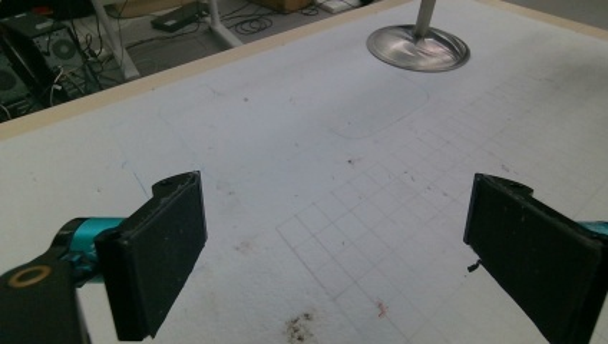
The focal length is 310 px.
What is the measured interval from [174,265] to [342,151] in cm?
24.7

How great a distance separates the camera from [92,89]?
1.410 m

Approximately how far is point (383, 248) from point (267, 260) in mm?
88

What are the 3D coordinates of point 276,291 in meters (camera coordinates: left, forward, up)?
(0.020, 0.215, -0.083)

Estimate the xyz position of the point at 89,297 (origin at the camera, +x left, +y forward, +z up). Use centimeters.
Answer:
(14.8, 21.3, -8.7)

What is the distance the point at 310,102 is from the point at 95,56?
1.853 metres

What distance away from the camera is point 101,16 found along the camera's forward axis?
155.2 cm

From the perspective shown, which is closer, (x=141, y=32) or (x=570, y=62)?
(x=570, y=62)

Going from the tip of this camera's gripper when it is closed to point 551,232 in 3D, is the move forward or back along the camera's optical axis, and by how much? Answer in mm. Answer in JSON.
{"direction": "back", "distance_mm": 49}

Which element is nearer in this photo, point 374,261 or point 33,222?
point 374,261

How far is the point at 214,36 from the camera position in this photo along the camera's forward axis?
1.939 metres

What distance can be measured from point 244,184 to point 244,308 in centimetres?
11.1

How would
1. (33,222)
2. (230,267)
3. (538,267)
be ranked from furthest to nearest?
1. (33,222)
2. (230,267)
3. (538,267)

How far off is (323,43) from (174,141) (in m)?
0.277

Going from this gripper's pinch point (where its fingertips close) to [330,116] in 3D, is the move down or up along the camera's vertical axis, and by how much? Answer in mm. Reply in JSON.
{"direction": "up", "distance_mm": 69}

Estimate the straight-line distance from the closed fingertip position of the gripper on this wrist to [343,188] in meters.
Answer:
0.166

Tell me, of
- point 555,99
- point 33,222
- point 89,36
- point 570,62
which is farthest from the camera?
point 89,36

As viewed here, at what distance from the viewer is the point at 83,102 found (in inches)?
15.18

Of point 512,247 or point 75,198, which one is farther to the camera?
point 75,198

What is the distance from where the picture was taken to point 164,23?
2.004m

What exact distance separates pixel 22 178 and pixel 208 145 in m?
0.173

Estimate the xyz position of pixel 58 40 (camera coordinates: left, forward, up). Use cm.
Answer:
(101.4, 127.1, 54.0)

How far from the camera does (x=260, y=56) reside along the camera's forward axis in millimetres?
449

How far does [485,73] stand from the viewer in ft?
1.356

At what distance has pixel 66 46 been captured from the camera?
1299mm

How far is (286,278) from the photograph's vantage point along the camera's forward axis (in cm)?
22.1

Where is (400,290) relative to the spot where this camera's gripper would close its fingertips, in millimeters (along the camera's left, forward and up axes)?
(-57, 102, -75)
